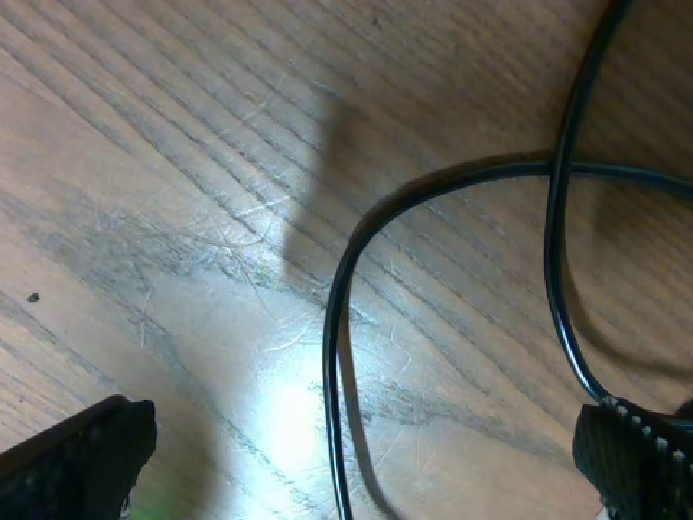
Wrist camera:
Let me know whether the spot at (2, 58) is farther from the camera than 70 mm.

yes

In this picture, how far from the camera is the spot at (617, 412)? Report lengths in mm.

approximately 85 mm

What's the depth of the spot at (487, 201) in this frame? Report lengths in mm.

approximately 128 mm

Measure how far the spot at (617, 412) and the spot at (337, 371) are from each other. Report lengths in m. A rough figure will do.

approximately 0.09 m

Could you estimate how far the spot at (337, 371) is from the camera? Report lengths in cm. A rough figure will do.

approximately 15 cm

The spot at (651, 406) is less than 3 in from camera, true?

no

